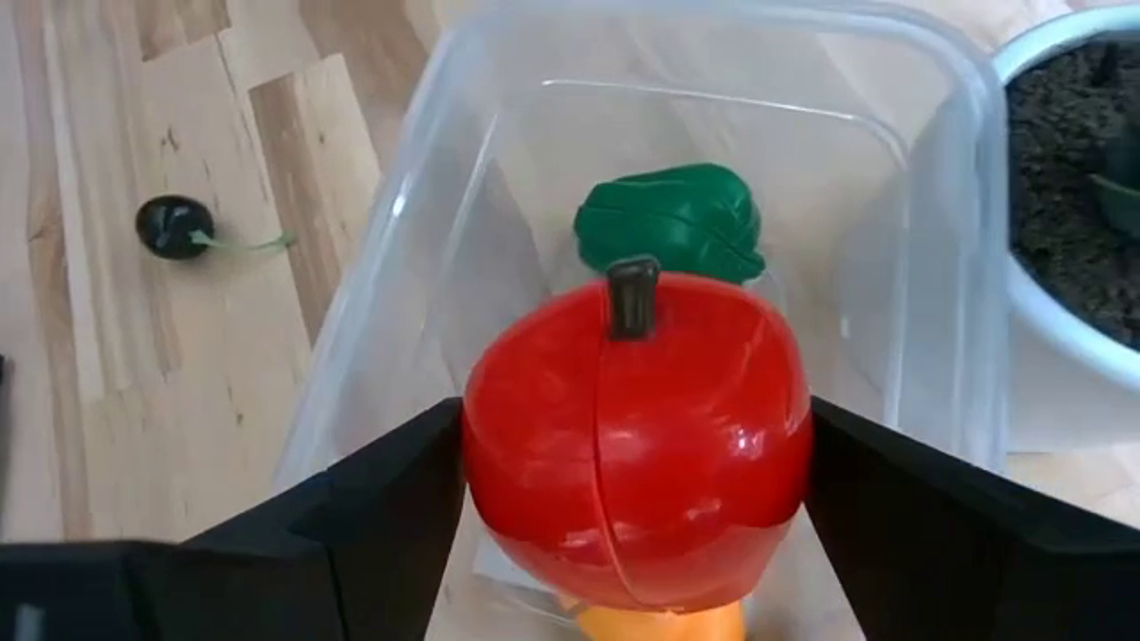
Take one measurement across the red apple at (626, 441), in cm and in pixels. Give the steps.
Physical size ≈ 5.2 cm
Endpoints: (464, 441), (811, 441)
Apparent size = 811 - 464 = 347 px
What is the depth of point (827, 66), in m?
0.220
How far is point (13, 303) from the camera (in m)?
0.224
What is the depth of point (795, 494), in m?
0.086
